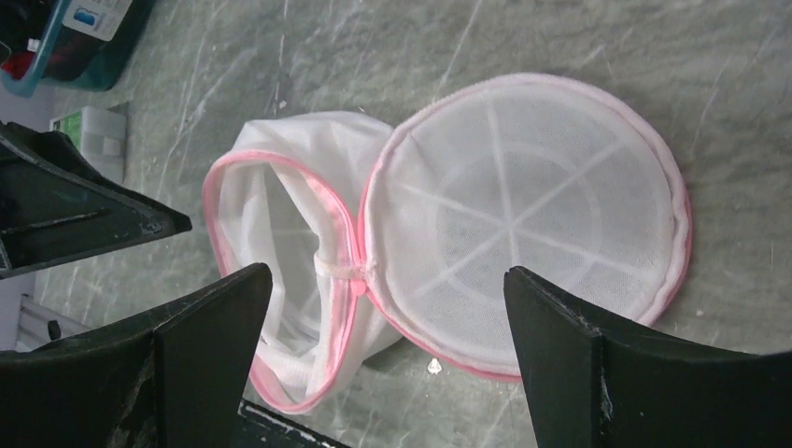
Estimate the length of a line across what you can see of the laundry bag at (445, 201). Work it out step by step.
Physical size: about 14.0 cm
Opposite edges: (428, 107), (477, 375)
Apparent size = sqrt((477 - 428)^2 + (375 - 107)^2) = 272 px
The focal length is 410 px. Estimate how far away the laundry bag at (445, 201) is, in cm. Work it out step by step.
Depth = focal length * physical size / apparent size = 410 * 14.0 / 272 = 21.1 cm
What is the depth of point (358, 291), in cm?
22.4
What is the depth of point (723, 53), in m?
0.188
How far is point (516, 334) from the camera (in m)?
0.134
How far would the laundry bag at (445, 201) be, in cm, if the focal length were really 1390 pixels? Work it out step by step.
Depth = focal length * physical size / apparent size = 1390 * 14.0 / 272 = 71.5 cm
